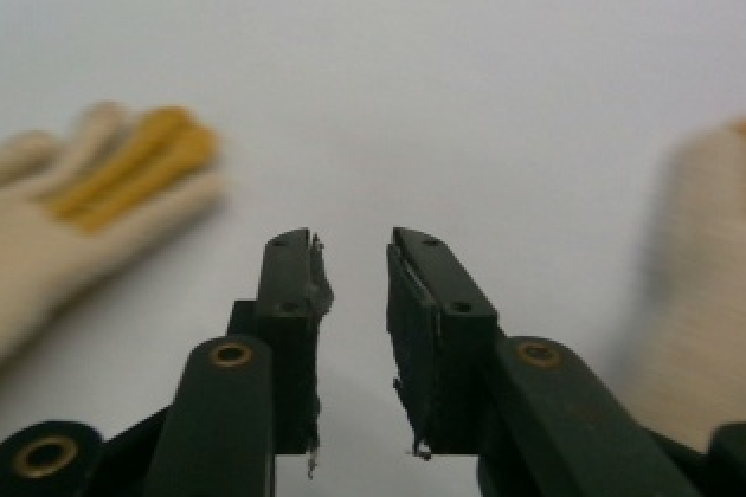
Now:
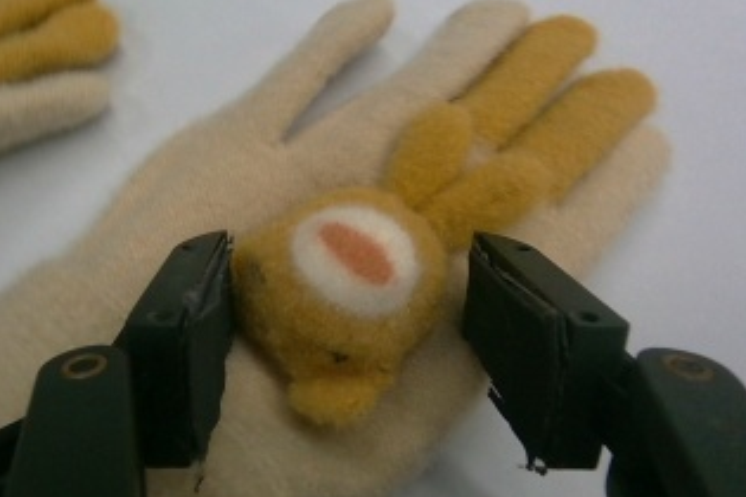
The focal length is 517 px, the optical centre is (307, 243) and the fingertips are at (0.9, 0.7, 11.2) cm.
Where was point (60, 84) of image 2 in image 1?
[196, 182]
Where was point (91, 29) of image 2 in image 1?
[200, 143]
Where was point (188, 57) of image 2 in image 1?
[267, 145]
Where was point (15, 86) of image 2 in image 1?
[171, 190]
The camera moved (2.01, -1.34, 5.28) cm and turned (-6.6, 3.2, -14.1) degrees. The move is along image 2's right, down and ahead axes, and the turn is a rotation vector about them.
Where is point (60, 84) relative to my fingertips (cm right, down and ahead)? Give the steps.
In image 1: (196, 182)
Lens distortion: small
Corrected for the turn = (196, 182) rotated by (6.6, -3.2, 14.1) degrees = (189, 90)
Parallax in x = 189 − 60 = 129 px
Pixels from centre = 189 − 307 = -118 px
Depth = (focal length × move right − pixels from centre × move ahead) / parallax = (517 × 2.01 − (-118) × 5.28) / 129 = (1039.17 − (-623.04)) / 129 = 1662.21 / 129 = 12.9 cm
Right of the camera = (x − centre x) × depth / focal length = (60 − 307) × 12.9 / 517 = -6.2 cm
Down from the camera = (y − centre y) × depth / focal length = (84 − 243) × 12.9 / 517 = -4.0 cm
Offset = (right, down, depth) − fingertips = (-6.2, -4.0, 12.9) − (0.9, 0.7, 11.2) = (-7.1, -4.7, 1.7) cm
Between the fingers? no
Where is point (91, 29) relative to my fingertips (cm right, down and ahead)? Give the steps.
In image 1: (200, 143)
Lens distortion: small
Corrected for the turn = (200, 143) rotated by (6.6, -3.2, 14.1) degrees = (202, 50)
Parallax in x = 202 − 91 = 111 px
Pixels from centre = 202 − 307 = -105 px
Depth = (focal length × move right − pixels from centre × move ahead) / parallax = (517 × 2.01 − (-105) × 5.28) / 111 = (1039.17 − (-554.4)) / 111 = 1593.57 / 111 = 14.4 cm
Right of the camera = (x − centre x) × depth / focal length = (91 − 307) × 14.4 / 517 = -6.0 cm
Down from the camera = (y − centre y) × depth / focal length = (29 − 243) × 14.4 / 517 = -6.0 cm
Offset = (right, down, depth) − fingertips = (-6.0, -6.0, 14.4) − (0.9, 0.7, 11.2) = (-6.9, -6.7, 3.2) cm
Between the fingers? no
